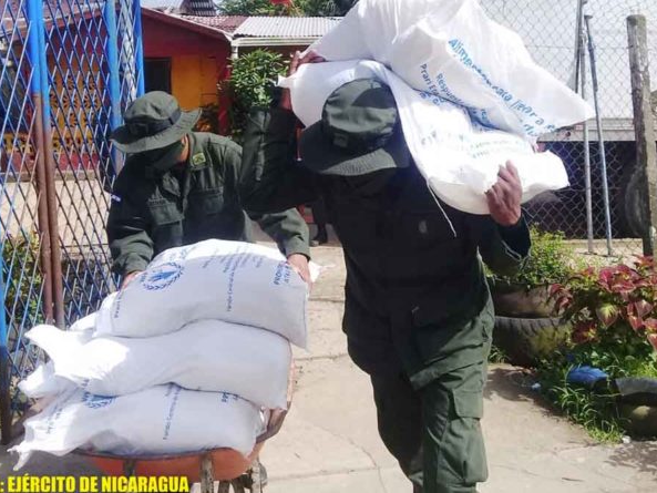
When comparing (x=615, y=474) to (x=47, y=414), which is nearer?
(x=47, y=414)

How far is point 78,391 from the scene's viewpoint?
2.12 metres

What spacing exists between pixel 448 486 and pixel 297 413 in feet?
6.76

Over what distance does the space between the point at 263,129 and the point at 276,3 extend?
18179 mm

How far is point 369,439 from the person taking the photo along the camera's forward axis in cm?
384

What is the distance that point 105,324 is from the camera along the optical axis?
7.58ft

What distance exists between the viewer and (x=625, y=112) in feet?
26.6

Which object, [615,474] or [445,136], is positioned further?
[615,474]

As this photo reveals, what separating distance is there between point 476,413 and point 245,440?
0.71 meters

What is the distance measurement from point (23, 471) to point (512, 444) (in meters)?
2.24

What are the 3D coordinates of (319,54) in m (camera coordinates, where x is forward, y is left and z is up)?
(2.45, 0.03, 0.60)

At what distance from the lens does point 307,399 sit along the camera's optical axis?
14.4ft

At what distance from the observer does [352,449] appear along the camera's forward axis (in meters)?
3.74

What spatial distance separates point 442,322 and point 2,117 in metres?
2.46

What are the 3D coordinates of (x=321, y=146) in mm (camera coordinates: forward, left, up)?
(2194, 18, 279)

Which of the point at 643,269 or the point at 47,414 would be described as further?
the point at 643,269

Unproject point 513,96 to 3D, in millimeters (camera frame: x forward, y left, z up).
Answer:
(2212, -527, 426)

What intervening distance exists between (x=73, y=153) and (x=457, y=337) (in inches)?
113

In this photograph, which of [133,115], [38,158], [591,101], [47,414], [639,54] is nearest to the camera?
[47,414]

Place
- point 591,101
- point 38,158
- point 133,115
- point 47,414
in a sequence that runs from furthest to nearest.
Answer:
point 591,101 → point 38,158 → point 133,115 → point 47,414

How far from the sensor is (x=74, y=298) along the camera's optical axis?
4226 mm

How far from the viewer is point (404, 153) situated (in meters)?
2.16

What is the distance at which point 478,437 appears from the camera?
7.50 feet
